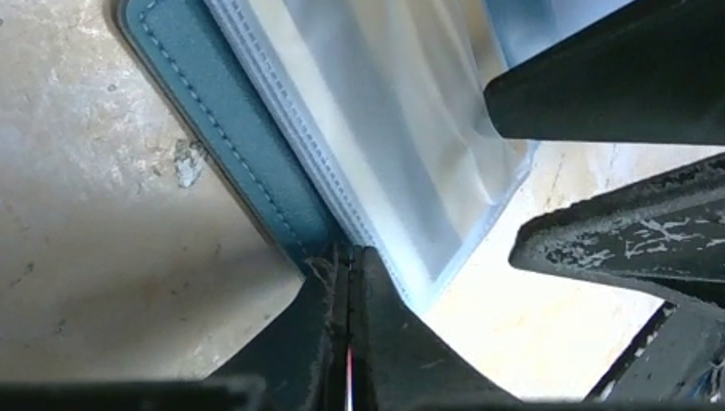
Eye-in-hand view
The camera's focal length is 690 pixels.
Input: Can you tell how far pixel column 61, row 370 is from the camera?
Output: 0.117 m
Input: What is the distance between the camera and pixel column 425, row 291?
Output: 0.168 m
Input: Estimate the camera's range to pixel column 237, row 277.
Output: 0.139 m
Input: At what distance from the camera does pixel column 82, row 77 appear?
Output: 0.107 m
